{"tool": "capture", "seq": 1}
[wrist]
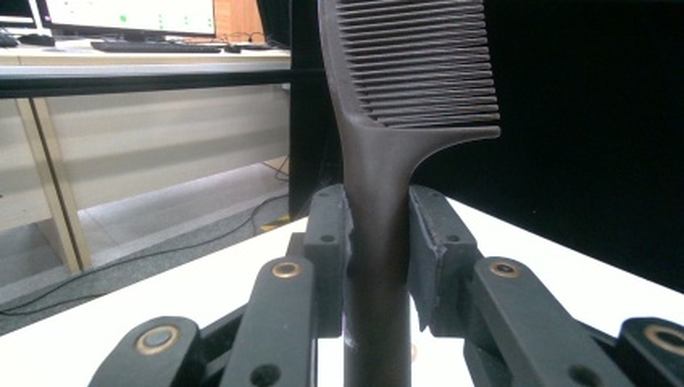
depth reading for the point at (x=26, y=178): 101.3 cm.
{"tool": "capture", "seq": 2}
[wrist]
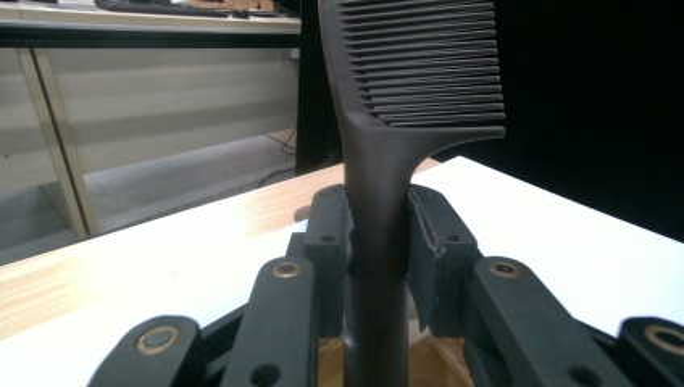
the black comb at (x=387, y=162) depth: 8.5 cm.
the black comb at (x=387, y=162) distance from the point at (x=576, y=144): 86.0 cm.
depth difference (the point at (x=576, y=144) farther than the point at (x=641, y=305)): 50.6 cm.
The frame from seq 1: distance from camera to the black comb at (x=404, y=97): 9.0 cm.
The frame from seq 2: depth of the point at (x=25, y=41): 64.3 cm.
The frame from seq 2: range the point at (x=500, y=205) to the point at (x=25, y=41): 85.5 cm.
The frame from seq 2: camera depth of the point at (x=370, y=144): 8.5 cm.
